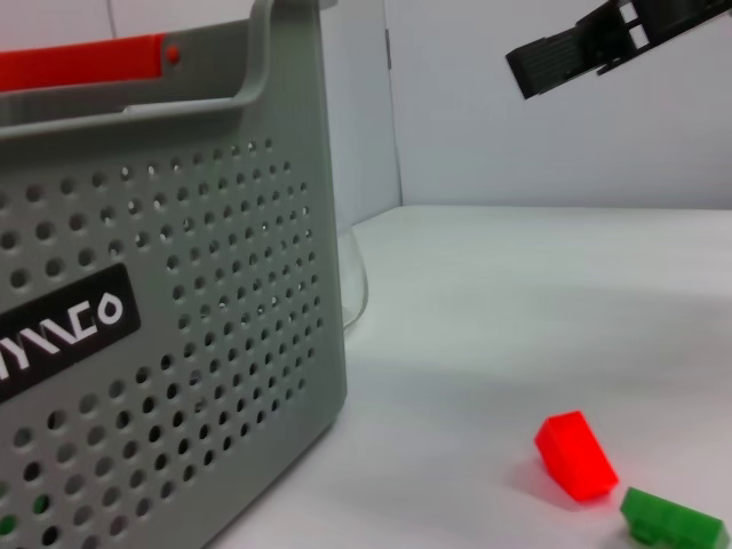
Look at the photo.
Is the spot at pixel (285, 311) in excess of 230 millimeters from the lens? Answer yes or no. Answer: Yes.
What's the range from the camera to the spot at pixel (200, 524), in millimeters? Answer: I'd say 248 millimeters.
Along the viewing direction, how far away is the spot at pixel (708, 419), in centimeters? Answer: Close to 31.7 centimeters.
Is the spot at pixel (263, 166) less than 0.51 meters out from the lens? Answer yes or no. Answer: Yes.
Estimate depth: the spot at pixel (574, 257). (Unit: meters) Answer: The spot at pixel (574, 257) sits about 0.581 meters away.
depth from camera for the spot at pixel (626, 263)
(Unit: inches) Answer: The camera is 21.6 inches from the spot at pixel (626, 263).
